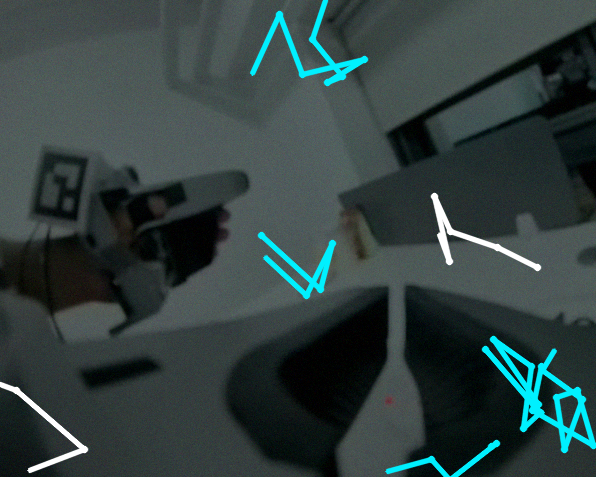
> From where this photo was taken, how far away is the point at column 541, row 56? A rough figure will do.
It's about 39 cm away.
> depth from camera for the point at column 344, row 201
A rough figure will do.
That's 102 cm.
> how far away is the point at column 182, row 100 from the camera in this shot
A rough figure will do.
The depth is 155 cm.
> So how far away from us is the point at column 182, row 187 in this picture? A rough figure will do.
Maybe 23 cm.
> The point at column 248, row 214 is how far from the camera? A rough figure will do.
164 cm.
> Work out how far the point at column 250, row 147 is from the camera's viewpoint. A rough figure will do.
The camera is 168 cm from the point at column 250, row 147.
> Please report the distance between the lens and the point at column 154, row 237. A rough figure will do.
The depth is 26 cm.
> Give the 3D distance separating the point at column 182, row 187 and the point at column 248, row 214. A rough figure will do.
Around 143 cm, point to point.
